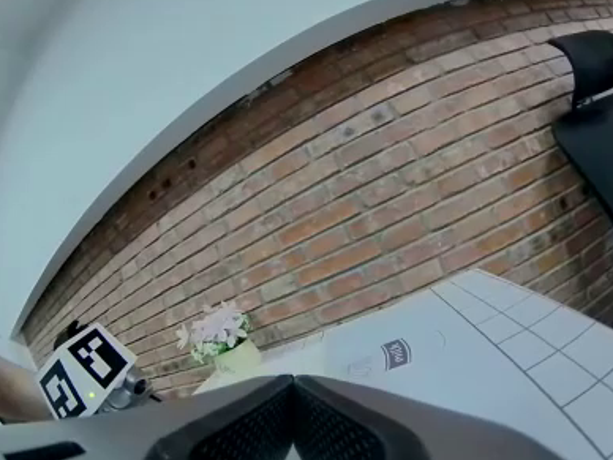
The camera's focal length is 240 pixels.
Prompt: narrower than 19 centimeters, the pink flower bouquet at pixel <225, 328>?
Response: yep

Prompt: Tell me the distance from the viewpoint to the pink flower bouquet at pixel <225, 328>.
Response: about 56.4 centimeters

